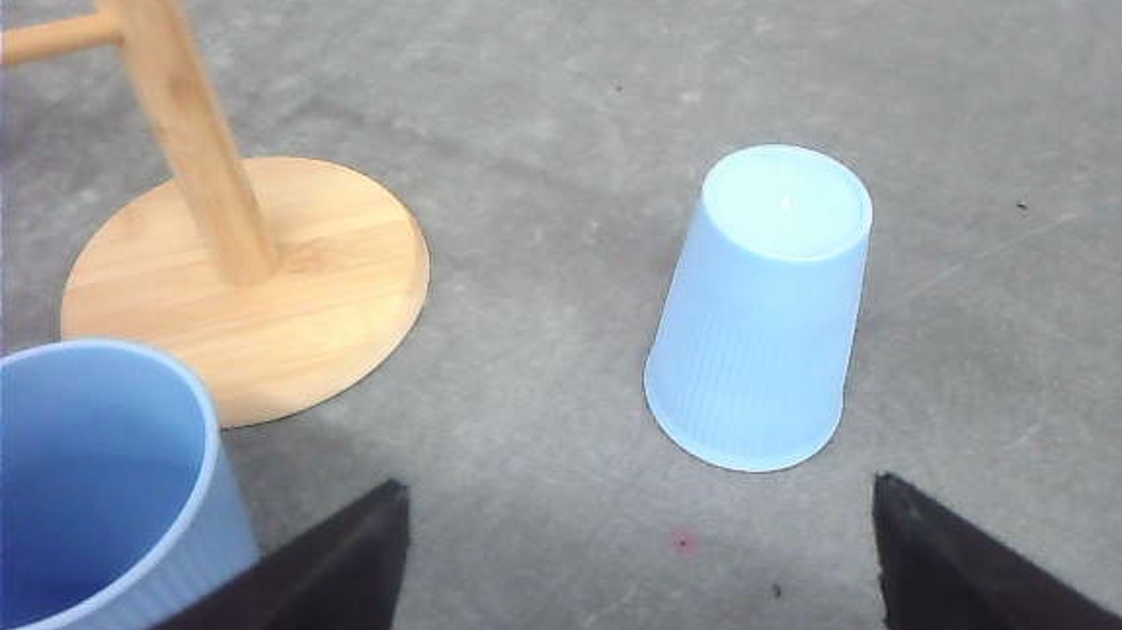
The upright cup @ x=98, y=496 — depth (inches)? about 10.7 in
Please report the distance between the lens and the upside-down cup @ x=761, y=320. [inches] about 11.6 in
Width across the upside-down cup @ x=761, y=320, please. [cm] about 6.8 cm
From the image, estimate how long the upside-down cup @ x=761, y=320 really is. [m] about 0.126 m
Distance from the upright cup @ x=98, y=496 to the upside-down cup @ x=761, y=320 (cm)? about 21.4 cm
